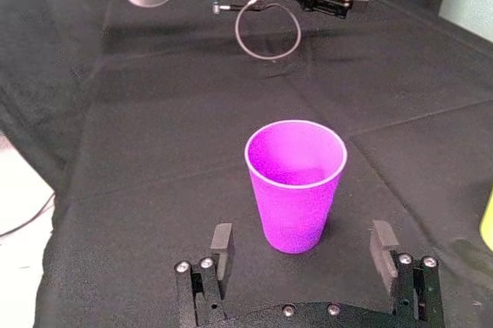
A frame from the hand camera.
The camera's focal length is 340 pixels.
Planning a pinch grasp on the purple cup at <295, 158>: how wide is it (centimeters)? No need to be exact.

Approximately 5 cm.

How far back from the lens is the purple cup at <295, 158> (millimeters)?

It's roughly 254 mm from the lens.

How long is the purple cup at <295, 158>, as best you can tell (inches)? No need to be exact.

My estimate is 4 in.

